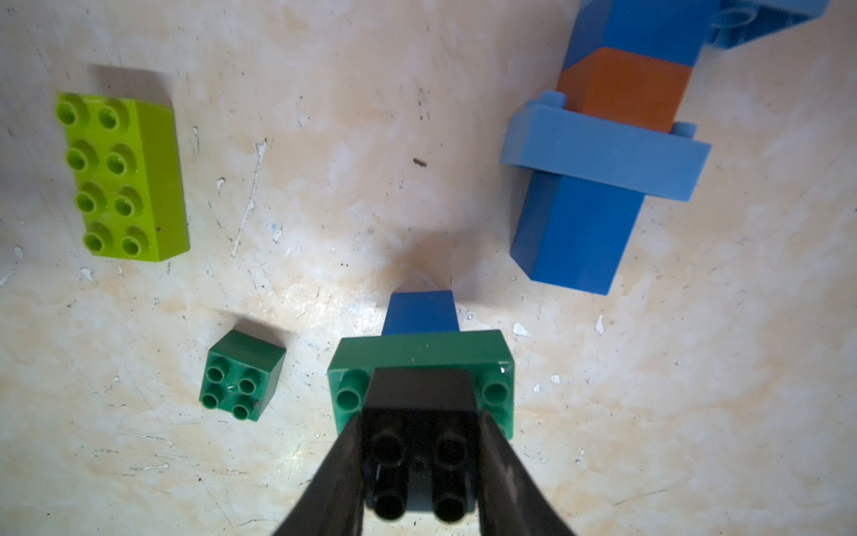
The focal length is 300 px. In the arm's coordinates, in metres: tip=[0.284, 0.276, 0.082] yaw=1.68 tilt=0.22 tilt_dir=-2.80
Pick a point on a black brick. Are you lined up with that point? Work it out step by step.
Black brick: at (420, 394)
Where the gripper would land: (420, 428)
Gap right in the image ≈ 0.000 m
Gap up in the image ≈ 0.017 m
Image right, in the arm's axes = (cos(yaw), sin(yaw)) = (cos(1.68), sin(1.68)) = (-0.109, 0.994)
Image up, in the arm's axes = (-sin(yaw), cos(yaw)) = (-0.994, -0.109)
Move = gap right × image right + gap up × image up = 0.000 × (-0.109, 0.994) + 0.017 × (-0.994, -0.109) = (-0.017, -0.002) m
Target = tip + move = (0.284, 0.276) + (-0.017, -0.002) = (0.267, 0.274) m
Length of the move = √((-0.017)² + (-0.002)²) = 0.017 m
Lined up (within 0.02 m)? 0.017 < 0.02, so yes
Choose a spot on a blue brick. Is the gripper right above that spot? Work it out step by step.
Blue brick: at (421, 312)
Where the gripper would land: (420, 428)
Gap right in the image ≈ -0.002 m
Gap up in the image ≈ 0.016 m
Image right, in the arm's axes = (cos(yaw), sin(yaw)) = (cos(1.68), sin(1.68)) = (-0.109, 0.994)
Image up, in the arm's axes = (-sin(yaw), cos(yaw)) = (-0.994, -0.109)
Move = gap right × image right + gap up × image up = -0.002 × (-0.109, 0.994) + 0.016 × (-0.994, -0.109) = (-0.016, -0.004) m
Target = tip + move = (0.284, 0.276) + (-0.016, -0.004) = (0.268, 0.272) m
Length of the move = √((-0.016)² + (-0.004)²) = 0.016 m
Lined up (within 0.02 m)? 0.016 < 0.02, so yes
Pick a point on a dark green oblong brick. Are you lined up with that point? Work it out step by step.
Dark green oblong brick: at (420, 355)
Where the gripper would land: (420, 428)
Gap right in the image ≈ -0.001 m
Gap up in the image ≈ 0.017 m
Image right, in the arm's axes = (cos(yaw), sin(yaw)) = (cos(1.68), sin(1.68)) = (-0.109, 0.994)
Image up, in the arm's axes = (-sin(yaw), cos(yaw)) = (-0.994, -0.109)
Move = gap right × image right + gap up × image up = -0.001 × (-0.109, 0.994) + 0.017 × (-0.994, -0.109) = (-0.017, -0.003) m
Target = tip + move = (0.284, 0.276) + (-0.017, -0.003) = (0.267, 0.273) m
Length of the move = √((-0.017)² + (-0.003)²) = 0.017 m
Lined up (within 0.02 m)? 0.017 < 0.02, so yes
